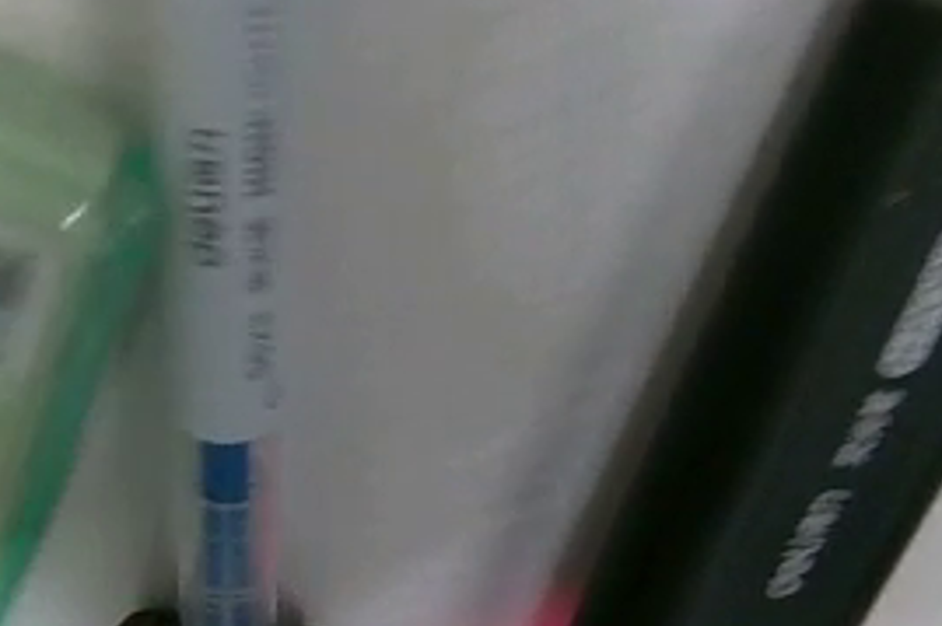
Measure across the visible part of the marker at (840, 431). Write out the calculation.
Real size: about 2.4 cm
Endpoints: (694, 352), (941, 485)
Apparent size = sqrt((941 - 694)^2 + (485 - 352)^2) = 281 px
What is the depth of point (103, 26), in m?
0.102
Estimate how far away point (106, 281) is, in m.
0.106
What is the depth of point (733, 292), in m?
0.113
